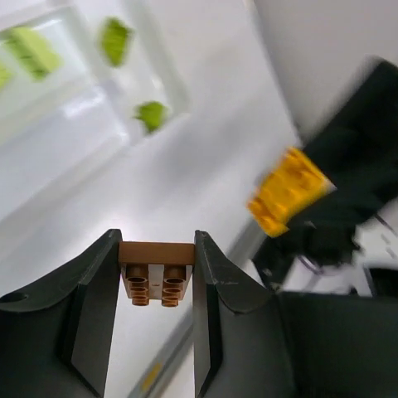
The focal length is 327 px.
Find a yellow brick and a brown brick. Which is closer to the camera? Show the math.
Yellow brick: pixel (287, 192), depth ≈ 23.2 cm
Brown brick: pixel (156, 266), depth ≈ 13.7 cm
Compare the depths: 13.7 < 23.2
Closer: brown brick
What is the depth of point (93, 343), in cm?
9.5
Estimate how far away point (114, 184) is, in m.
0.401
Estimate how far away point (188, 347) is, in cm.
47.0
